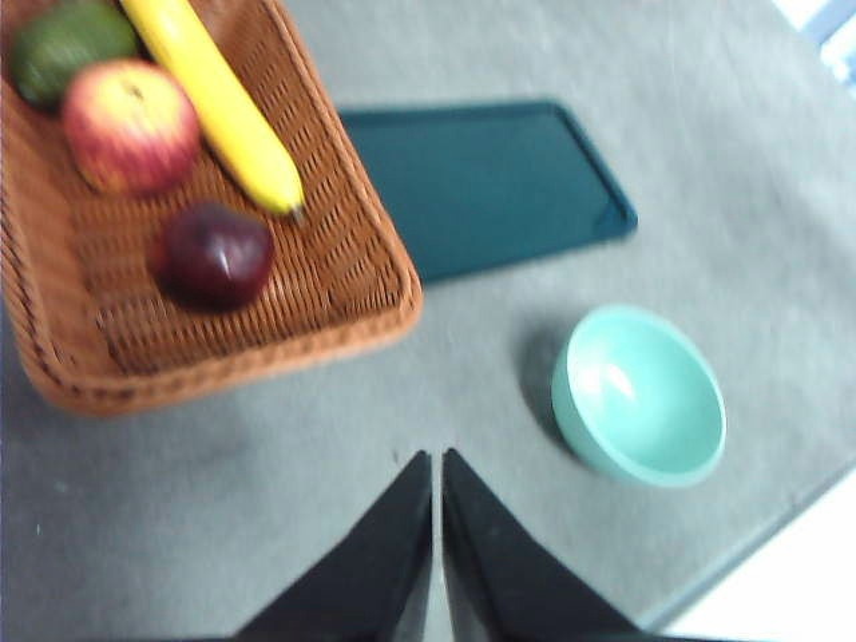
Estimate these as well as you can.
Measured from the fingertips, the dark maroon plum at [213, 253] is 22.6 cm away.
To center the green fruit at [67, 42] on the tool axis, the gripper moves 21.0 cm left and 9.9 cm up.
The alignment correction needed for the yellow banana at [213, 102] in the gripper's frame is 13.9 cm left and 6.6 cm up.
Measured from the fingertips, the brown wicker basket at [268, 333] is 26.4 cm away.
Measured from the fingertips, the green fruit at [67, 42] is 35.7 cm away.
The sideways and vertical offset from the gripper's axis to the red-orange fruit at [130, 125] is 16.1 cm left and 5.6 cm up.
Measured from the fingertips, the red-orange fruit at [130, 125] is 28.5 cm away.
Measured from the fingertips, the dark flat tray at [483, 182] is 40.7 cm away.
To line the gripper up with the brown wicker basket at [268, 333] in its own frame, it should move 10.3 cm left and 6.4 cm down.
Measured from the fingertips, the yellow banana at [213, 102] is 33.2 cm away.
